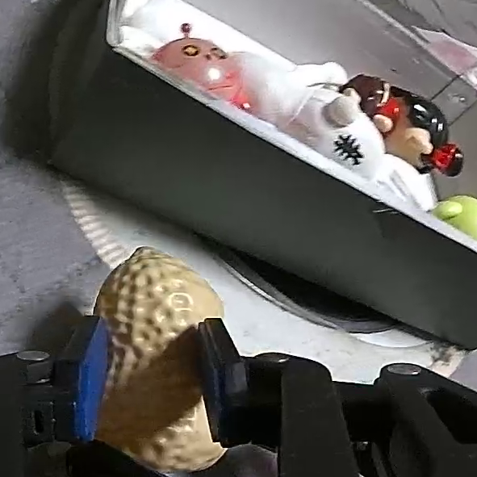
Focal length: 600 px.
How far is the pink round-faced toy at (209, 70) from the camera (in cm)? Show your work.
Real size: about 4.1 cm
Opposite edges: (170, 42), (241, 93)
Apparent size = sqrt((241 - 170)^2 + (93 - 42)^2) = 87 px
Distance from the camera = focal length * real size / apparent size = 600 * 4.1 / 87 = 28.3 cm
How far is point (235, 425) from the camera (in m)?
0.107
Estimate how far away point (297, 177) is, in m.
0.236
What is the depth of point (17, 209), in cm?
23.7
